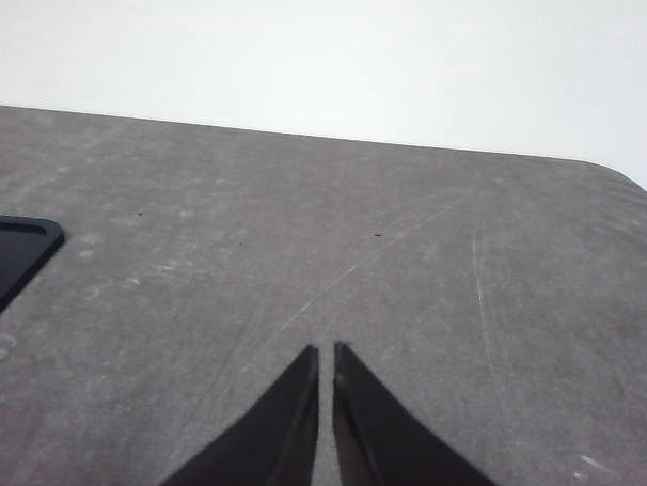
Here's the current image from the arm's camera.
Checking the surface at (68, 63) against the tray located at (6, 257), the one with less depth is the tray located at (6, 257).
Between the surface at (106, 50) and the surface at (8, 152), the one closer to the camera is the surface at (8, 152).
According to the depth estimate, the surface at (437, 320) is 360 mm from the camera.
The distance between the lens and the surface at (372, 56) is 646 mm.
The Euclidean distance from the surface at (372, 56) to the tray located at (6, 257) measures 487 mm.
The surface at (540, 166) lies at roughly 697 mm from the camera.
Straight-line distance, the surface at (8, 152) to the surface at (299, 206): 339 mm.
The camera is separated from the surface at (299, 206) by 504 mm.
